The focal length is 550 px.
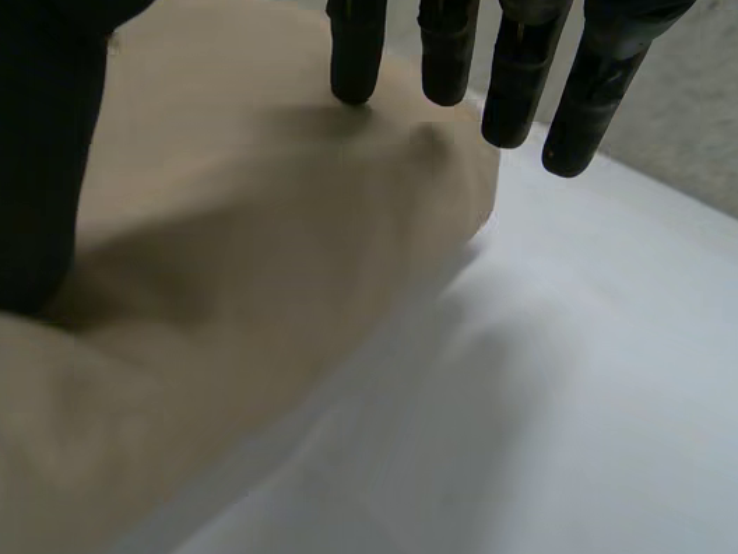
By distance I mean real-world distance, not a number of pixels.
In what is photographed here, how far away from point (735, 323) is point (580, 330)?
0.130 meters

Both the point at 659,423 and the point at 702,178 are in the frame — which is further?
the point at 702,178

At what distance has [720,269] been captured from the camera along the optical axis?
0.438m

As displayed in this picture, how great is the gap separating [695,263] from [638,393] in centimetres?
18.0

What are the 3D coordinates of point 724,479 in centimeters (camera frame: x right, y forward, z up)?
(17.6, 27.8, -10.0)

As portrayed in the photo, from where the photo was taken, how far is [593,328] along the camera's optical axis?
13.50 inches

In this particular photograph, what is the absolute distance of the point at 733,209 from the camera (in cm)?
53.4

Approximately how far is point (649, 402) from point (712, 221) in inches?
10.89

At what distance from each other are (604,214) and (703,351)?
5.77 inches

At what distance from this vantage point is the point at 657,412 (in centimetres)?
30.2

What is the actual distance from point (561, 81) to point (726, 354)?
0.357 meters

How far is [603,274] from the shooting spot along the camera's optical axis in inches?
15.36

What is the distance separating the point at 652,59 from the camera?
21.60 inches

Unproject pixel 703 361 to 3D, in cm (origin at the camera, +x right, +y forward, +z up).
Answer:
(20.5, 34.5, -5.2)

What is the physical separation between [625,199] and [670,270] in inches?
3.93

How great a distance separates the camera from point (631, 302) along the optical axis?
0.373 metres

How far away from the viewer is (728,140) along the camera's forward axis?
526 millimetres

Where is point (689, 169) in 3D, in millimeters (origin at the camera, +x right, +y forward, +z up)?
(308, 549, 103)

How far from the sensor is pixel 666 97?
1.800 ft
